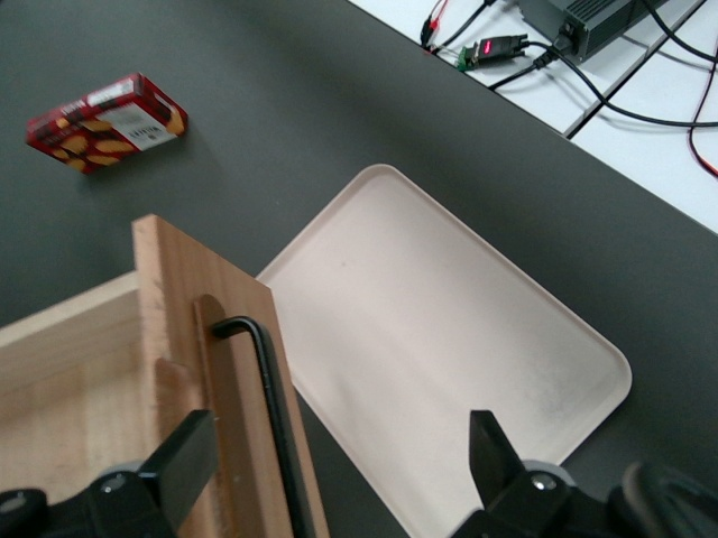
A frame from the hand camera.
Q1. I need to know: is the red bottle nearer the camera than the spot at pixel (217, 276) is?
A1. not in frame

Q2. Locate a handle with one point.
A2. (269, 402)

